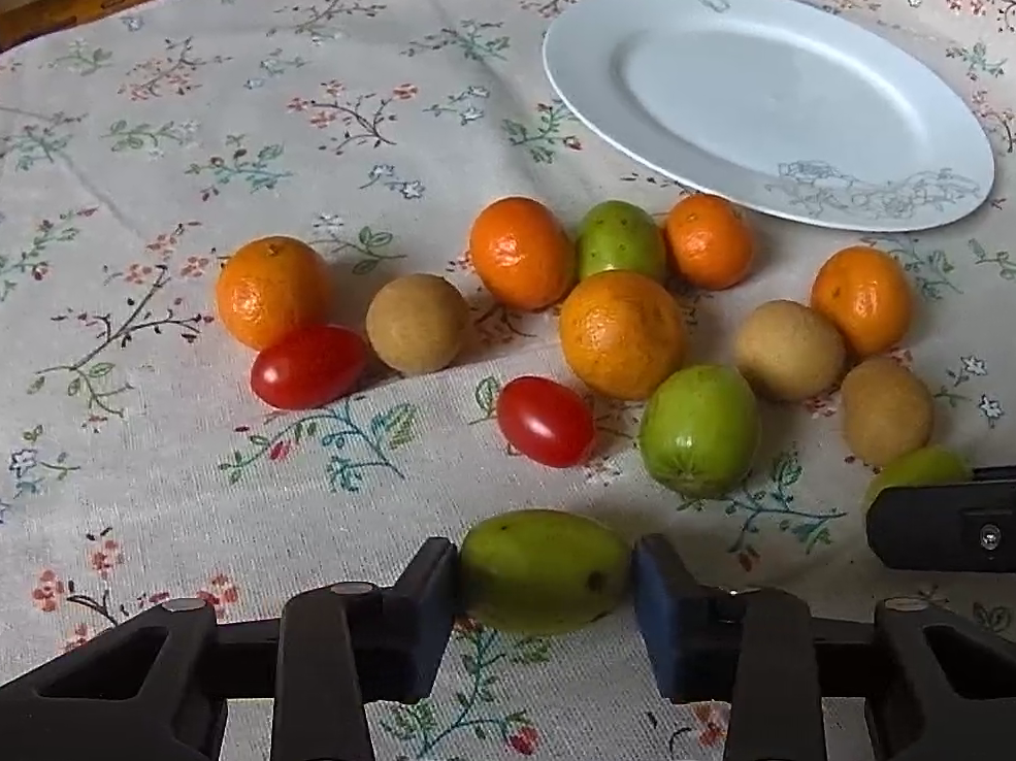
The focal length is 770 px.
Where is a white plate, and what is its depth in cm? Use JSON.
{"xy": [767, 111], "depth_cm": 30.8}
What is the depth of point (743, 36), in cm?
35.2
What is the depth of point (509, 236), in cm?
20.9
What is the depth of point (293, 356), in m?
0.186
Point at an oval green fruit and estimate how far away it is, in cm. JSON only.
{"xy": [544, 569], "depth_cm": 14.8}
